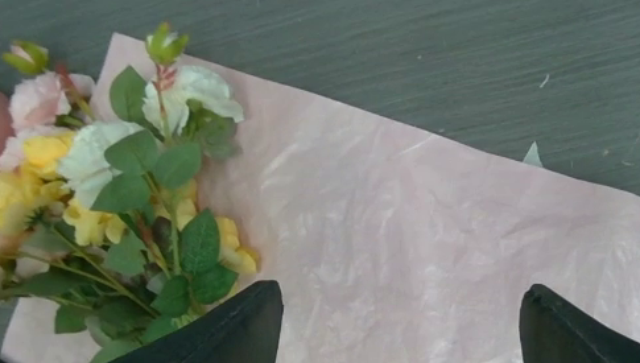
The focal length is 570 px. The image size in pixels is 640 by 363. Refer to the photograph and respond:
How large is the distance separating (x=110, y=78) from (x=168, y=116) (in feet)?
0.41

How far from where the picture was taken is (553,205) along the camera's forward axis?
0.40 m

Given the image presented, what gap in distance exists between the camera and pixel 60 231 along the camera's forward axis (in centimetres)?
49.8

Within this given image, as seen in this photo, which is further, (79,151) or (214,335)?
(79,151)

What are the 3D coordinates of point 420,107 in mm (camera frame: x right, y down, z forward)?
(82, -59, 458)

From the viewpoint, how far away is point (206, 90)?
46.9 centimetres

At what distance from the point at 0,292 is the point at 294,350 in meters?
0.23

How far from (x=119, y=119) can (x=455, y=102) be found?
287mm

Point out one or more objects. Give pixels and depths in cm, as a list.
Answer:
- flowers (107, 188): 43.5 cm

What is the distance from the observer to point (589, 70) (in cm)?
41.7

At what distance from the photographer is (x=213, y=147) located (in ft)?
1.58

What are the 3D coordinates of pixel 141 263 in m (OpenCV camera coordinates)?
(-0.139, 0.066, 0.475)

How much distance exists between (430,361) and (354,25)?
280 mm

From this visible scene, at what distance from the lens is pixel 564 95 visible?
42.0 centimetres

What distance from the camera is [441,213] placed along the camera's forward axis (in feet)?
1.43

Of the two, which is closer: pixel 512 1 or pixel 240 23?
pixel 512 1

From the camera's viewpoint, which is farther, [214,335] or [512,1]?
[512,1]

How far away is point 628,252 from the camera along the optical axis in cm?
36.8
